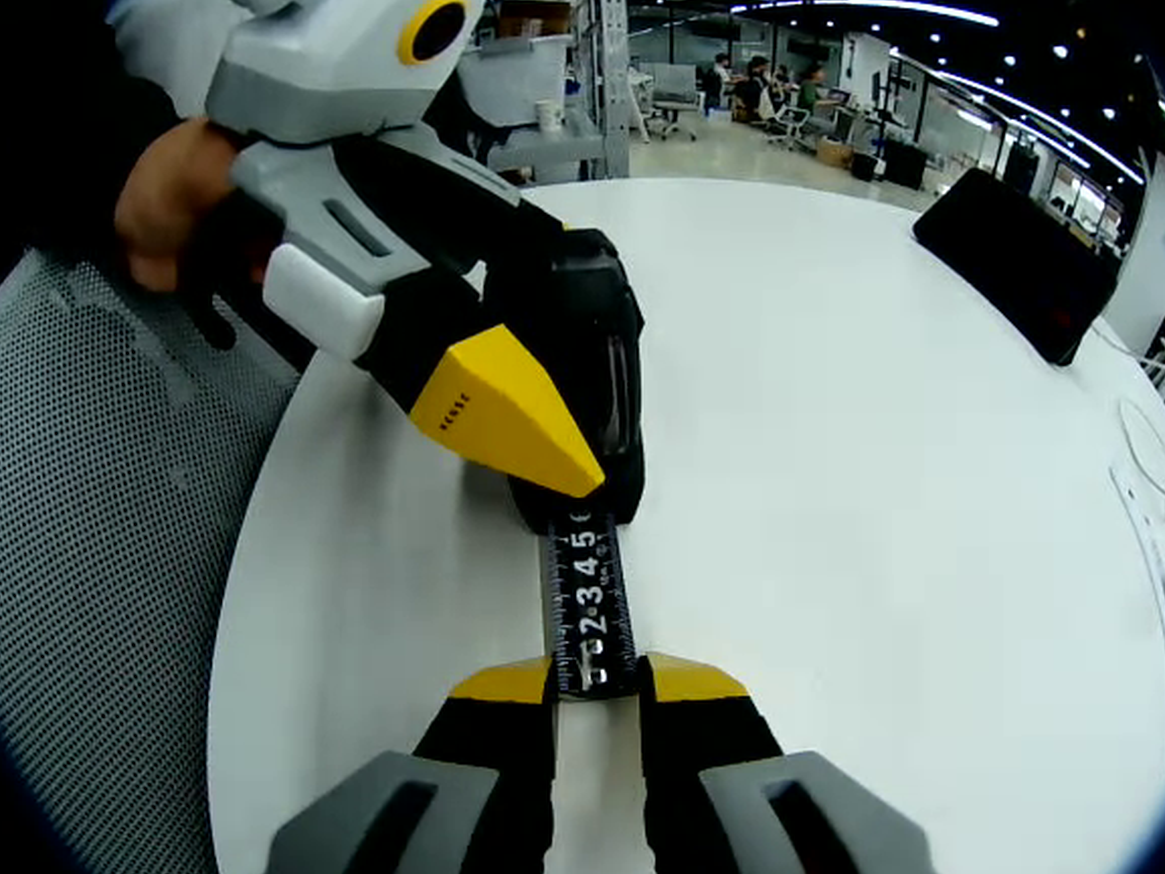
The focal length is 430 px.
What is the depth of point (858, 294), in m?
0.245
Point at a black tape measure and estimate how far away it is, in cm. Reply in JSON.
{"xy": [593, 642], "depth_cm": 11.6}
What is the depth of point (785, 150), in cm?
309.6
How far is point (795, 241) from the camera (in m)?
0.294
